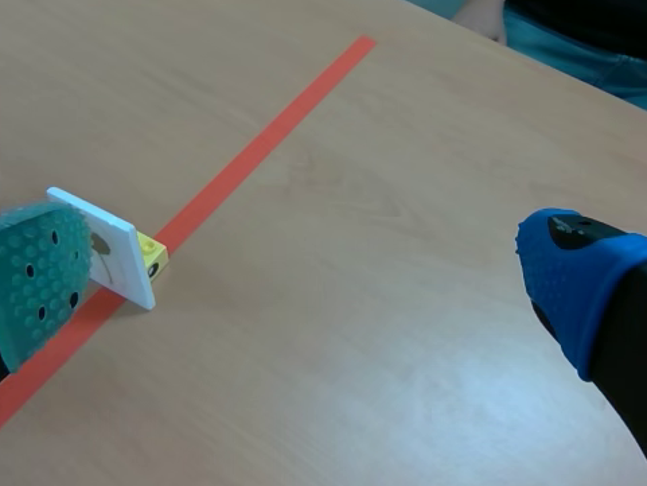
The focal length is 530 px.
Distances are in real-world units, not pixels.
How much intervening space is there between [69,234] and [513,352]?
0.33 m

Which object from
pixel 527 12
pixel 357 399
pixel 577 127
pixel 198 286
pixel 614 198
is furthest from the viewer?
pixel 527 12

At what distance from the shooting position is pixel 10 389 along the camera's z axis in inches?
12.65

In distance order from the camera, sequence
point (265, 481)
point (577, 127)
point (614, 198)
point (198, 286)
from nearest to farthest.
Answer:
point (265, 481) < point (198, 286) < point (614, 198) < point (577, 127)

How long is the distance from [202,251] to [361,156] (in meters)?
0.16

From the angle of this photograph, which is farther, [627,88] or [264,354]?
[627,88]

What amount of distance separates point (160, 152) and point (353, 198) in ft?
0.53

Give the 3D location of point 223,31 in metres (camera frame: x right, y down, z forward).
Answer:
(-0.100, -0.213, 0.525)

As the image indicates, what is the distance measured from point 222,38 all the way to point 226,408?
36.0cm

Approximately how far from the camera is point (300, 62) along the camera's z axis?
0.51m

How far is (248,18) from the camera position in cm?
54.1

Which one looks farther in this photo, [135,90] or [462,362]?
[135,90]

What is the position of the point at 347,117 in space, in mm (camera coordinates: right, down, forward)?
(22, -115, 478)

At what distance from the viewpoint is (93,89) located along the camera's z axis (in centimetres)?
46.1

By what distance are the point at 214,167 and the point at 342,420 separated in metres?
0.22

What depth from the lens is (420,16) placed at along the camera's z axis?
1.909ft

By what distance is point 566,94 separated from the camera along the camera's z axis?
0.54 metres

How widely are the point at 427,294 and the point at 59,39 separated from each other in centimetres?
40.8

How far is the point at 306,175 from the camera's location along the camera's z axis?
435 millimetres

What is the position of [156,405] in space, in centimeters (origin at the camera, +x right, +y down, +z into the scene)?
(-9.9, 9.7, 32.5)

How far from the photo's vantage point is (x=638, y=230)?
1.455 ft

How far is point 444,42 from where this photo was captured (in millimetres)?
561

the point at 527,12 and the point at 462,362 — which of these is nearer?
the point at 462,362
